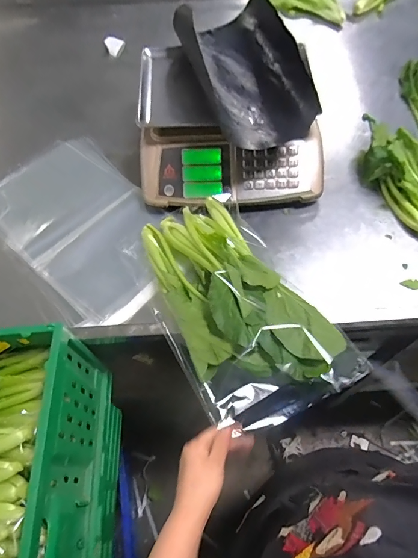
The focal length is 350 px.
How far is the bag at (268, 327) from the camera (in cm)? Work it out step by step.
Opposite edges: (185, 207), (296, 415)
Physical span ≈ 36.7 cm
Span in pixels = √((296 − 185)² + (415 − 207)²) = 236 px
Depth = focal length × physical span / span in pixels = 350 × 36.7 / 236 = 54.4 cm
